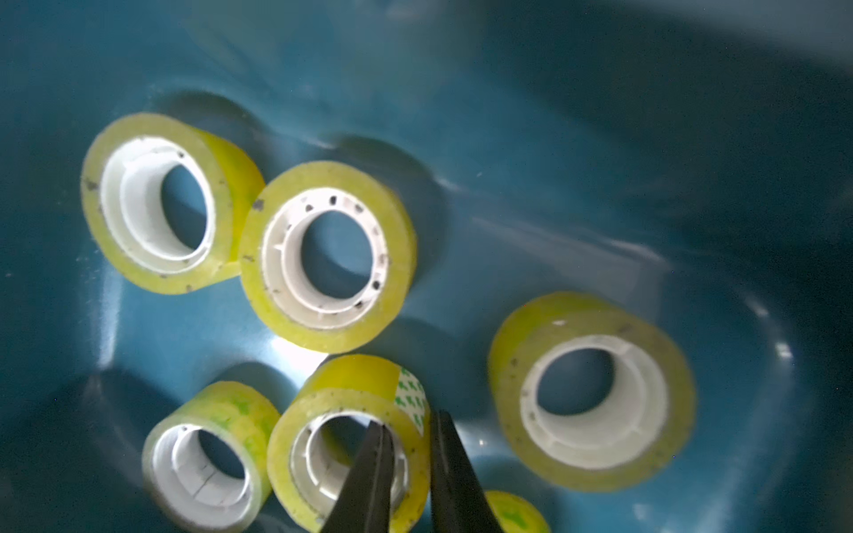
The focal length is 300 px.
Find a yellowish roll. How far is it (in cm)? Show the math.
Position in the image: (146, 143)
Opposite edges: (142, 287), (187, 125)
Span in pixels = sqrt((187 - 142)^2 + (287 - 125)^2) = 168 px
True span: about 4.7 cm
Depth = focal length * true span / span in pixels = 300 * 4.7 / 168 = 8.4 cm
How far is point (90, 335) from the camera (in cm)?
10.8
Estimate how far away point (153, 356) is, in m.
0.112
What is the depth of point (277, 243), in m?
0.084
